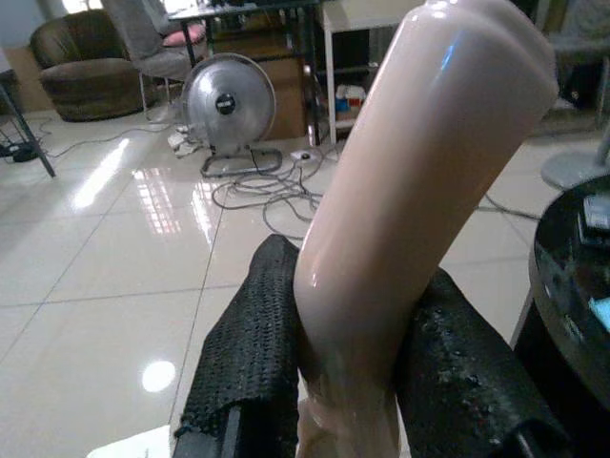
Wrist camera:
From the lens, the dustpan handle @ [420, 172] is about 58 millimetres away.
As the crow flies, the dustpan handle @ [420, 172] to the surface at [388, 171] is 5 millimetres.
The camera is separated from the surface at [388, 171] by 62 millimetres.
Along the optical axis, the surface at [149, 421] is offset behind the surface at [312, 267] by 778 millimetres.
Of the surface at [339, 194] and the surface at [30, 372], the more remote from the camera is the surface at [30, 372].
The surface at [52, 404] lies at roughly 901 millimetres from the camera.
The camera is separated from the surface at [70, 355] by 1007 millimetres.
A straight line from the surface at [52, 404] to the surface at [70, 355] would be 133 millimetres long.
